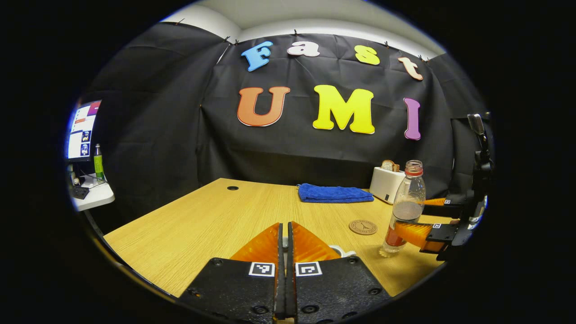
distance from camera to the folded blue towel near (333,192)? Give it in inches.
23.2
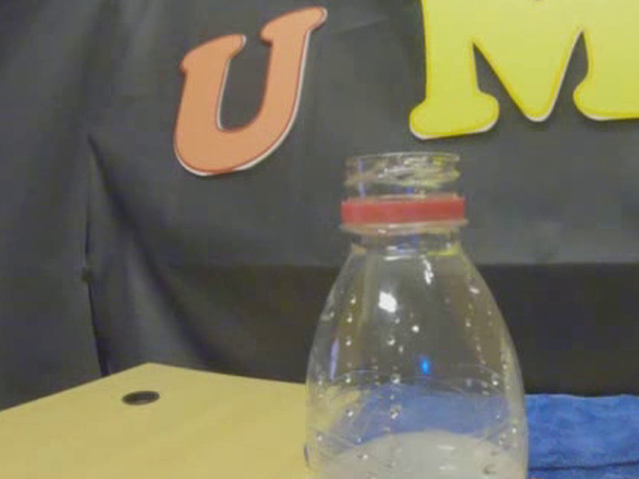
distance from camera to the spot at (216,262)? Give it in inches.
30.8
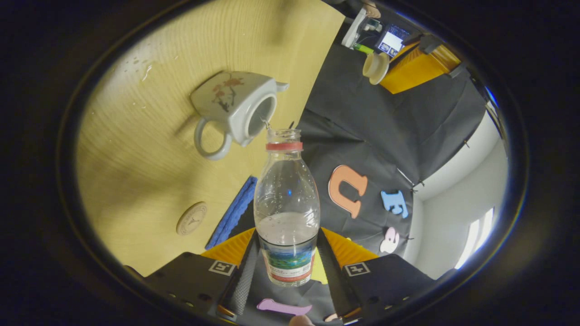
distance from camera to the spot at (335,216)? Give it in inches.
29.2
